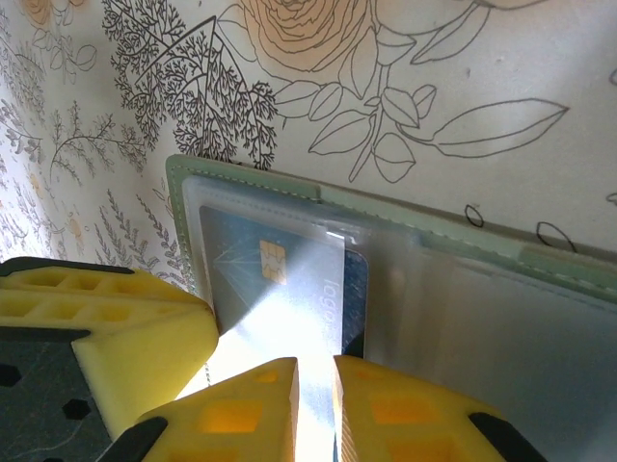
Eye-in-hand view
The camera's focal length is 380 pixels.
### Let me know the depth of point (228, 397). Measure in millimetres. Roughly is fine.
71mm

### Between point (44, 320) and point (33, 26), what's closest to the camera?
Point (44, 320)

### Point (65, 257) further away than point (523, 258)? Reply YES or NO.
YES

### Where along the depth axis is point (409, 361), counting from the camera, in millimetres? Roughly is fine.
86mm

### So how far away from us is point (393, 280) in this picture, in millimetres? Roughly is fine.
82mm

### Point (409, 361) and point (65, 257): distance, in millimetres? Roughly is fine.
267mm

